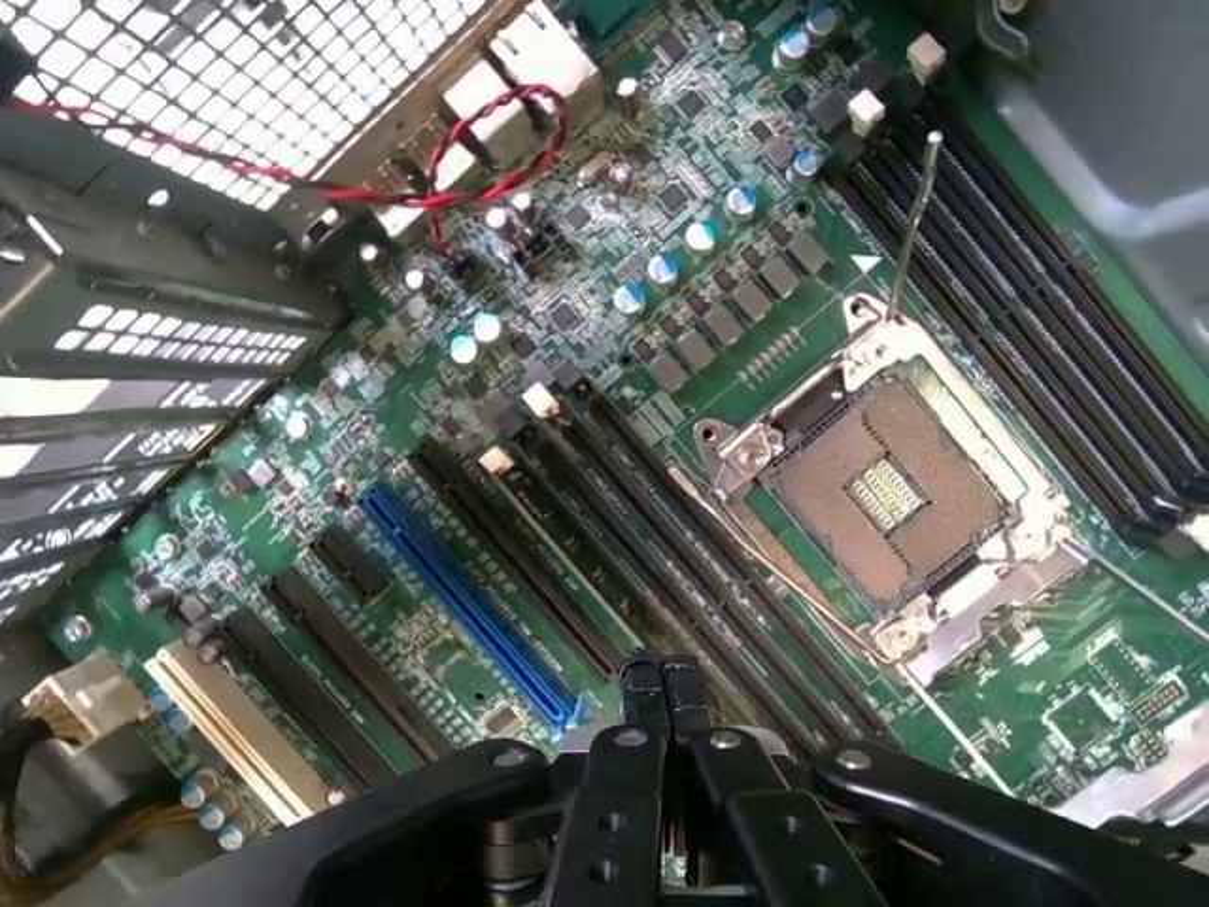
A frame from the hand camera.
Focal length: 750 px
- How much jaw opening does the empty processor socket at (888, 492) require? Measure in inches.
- The empty processor socket at (888, 492): about 1.9 inches.
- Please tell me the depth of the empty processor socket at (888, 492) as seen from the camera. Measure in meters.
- 0.217 meters.
